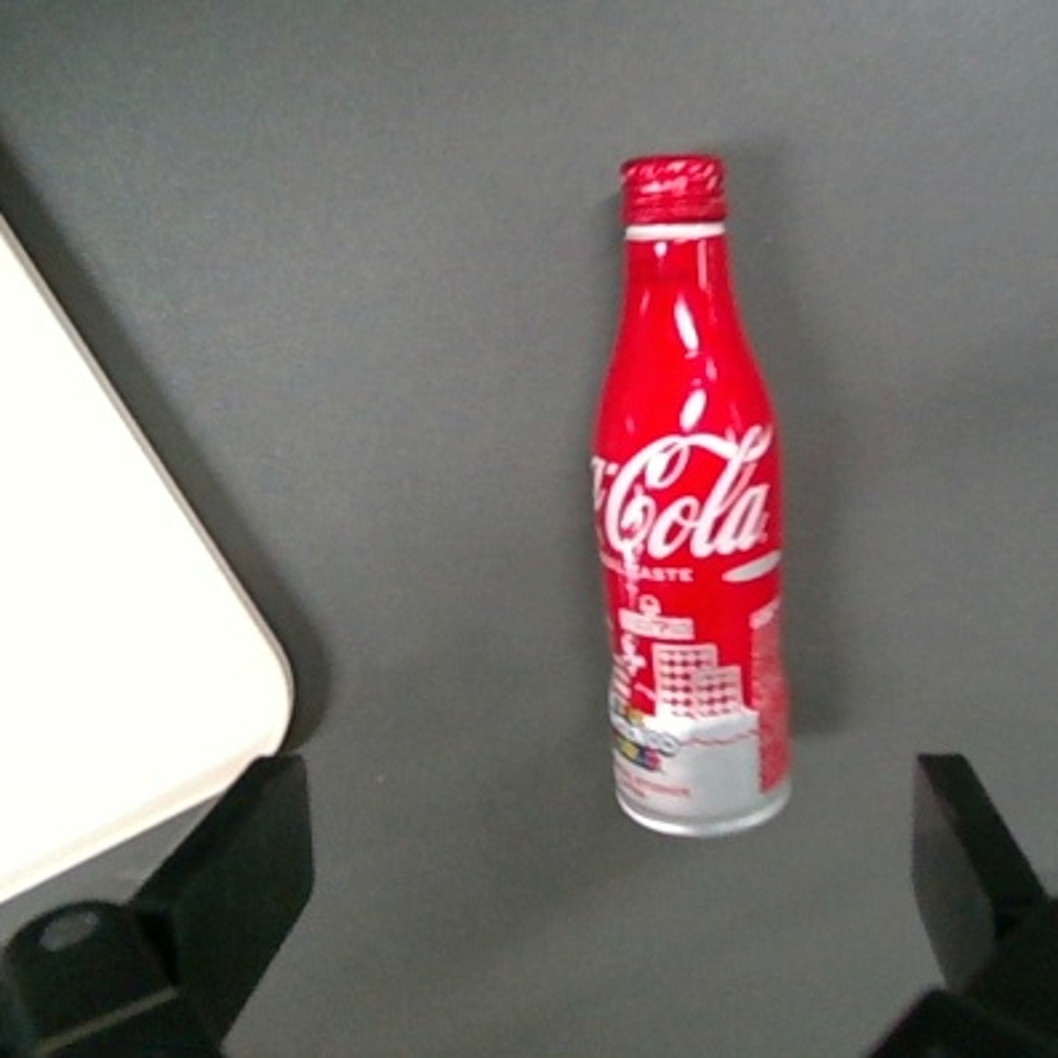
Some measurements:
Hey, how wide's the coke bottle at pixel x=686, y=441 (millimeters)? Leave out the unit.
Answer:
50
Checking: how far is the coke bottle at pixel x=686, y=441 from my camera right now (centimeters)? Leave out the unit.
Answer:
26.5
